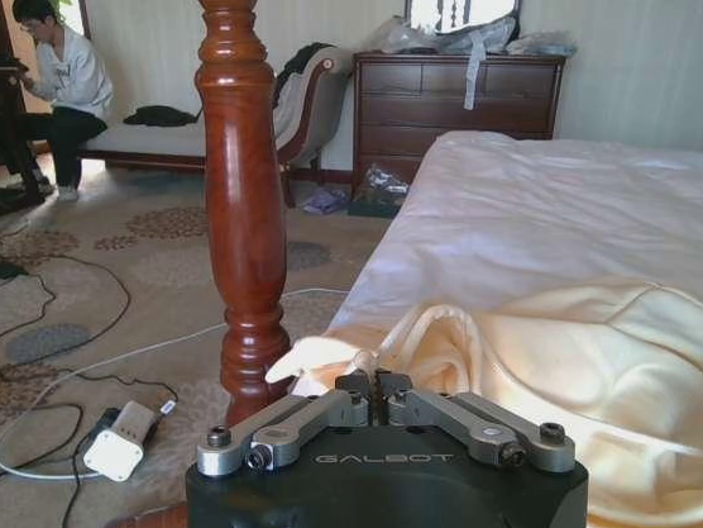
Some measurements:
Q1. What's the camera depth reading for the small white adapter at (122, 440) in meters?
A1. 1.03 m.

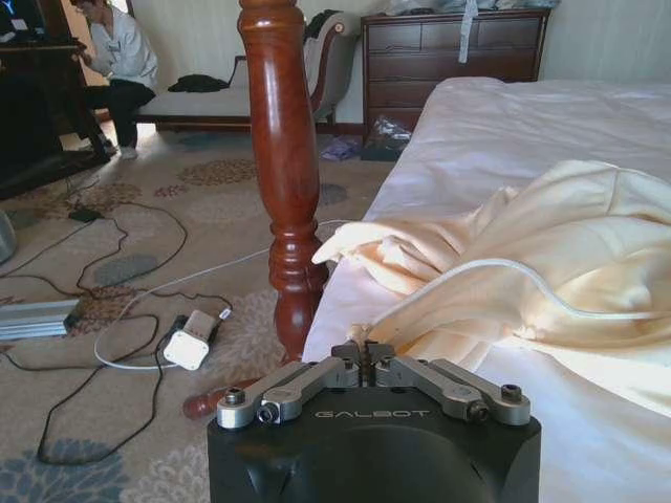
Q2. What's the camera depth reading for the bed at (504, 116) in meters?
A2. 0.93 m.

